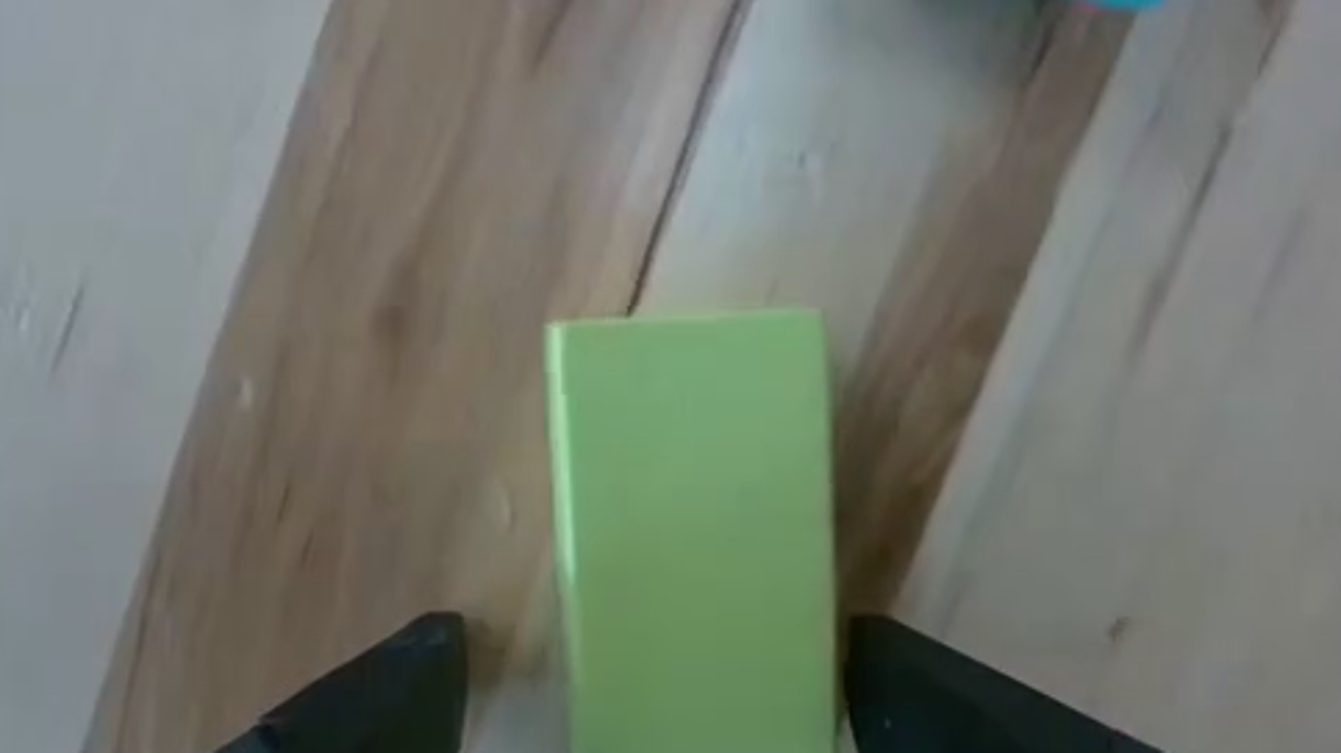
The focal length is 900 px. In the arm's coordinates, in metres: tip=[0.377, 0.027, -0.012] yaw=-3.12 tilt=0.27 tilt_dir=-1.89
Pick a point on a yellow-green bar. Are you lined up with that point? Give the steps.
Yellow-green bar: at (698, 576)
Where the gripper would land: (672, 659)
Offset right in the image: about -0.001 m
Offset up in the image: about 0.014 m
Image right, in the arm's axes = (cos(yaw), sin(yaw)) = (cos(-3.12), sin(-3.12)) = (-1.000, -0.022)
Image up, in the arm's axes = (-sin(yaw), cos(yaw)) = (0.022, -1.000)
Move = offset right * image right + offset up * image up = -0.001 * (-1.000, -0.022) + 0.014 * (0.022, -1.000) = (0.001, -0.014) m
Goal = tip + move = (0.377, 0.027) + (0.001, -0.014) = (0.378, 0.013) m
Distance to move = sqrt(0.001^2 + (-0.014)^2) = 0.014 m
Lined up (within 0.02 m)? 0.014 < 0.02, so yes
